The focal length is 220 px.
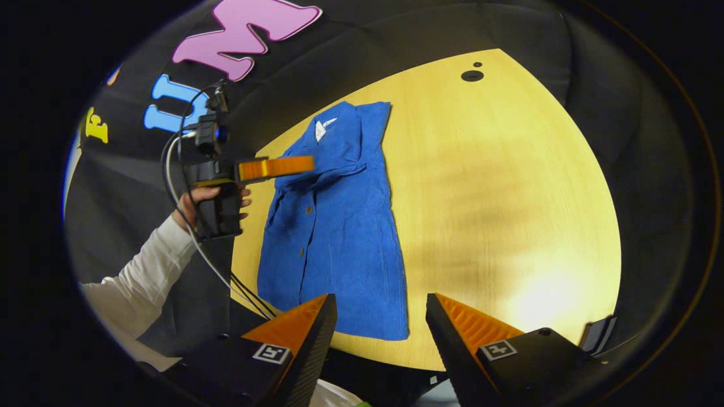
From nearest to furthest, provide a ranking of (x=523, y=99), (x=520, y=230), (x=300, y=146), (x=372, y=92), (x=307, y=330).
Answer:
(x=307, y=330)
(x=520, y=230)
(x=523, y=99)
(x=372, y=92)
(x=300, y=146)

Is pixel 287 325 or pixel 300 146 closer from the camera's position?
pixel 287 325

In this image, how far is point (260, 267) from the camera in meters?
0.56

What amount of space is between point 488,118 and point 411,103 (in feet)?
0.64

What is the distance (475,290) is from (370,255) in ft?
0.61

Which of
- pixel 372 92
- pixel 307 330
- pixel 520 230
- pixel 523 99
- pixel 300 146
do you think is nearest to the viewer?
pixel 307 330

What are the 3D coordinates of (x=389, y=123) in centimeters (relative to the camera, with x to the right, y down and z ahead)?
(6.3, -20.9, 45.2)

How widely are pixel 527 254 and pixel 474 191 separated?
0.14 meters

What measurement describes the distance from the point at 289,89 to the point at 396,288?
2.190 ft

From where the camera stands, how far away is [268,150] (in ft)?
2.73

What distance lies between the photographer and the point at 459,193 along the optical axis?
303mm

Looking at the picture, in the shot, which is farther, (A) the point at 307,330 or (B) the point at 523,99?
(B) the point at 523,99

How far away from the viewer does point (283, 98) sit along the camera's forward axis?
574 mm

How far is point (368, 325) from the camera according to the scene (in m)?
0.30

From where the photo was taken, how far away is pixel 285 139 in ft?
2.50

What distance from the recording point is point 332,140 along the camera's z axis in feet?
1.76

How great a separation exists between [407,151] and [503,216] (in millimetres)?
227

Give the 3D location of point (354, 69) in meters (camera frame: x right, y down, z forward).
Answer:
(-0.025, -0.440, 0.489)

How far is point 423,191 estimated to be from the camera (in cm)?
34.4

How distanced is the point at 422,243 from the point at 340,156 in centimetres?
29.9

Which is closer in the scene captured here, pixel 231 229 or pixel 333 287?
pixel 231 229

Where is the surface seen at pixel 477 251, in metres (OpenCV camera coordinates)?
(0.162, 0.075, 0.255)

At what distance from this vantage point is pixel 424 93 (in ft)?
1.39
